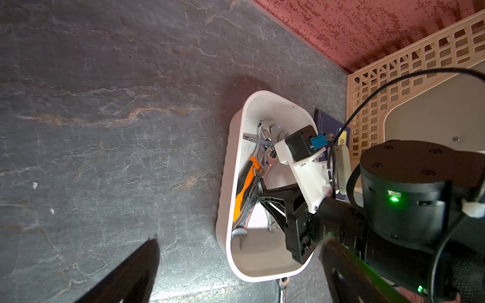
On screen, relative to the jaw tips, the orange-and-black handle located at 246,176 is higher.
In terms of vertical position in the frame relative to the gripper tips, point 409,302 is further down.
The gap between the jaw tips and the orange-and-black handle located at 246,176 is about 8 in.
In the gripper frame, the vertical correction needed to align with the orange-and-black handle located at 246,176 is 3 in down.
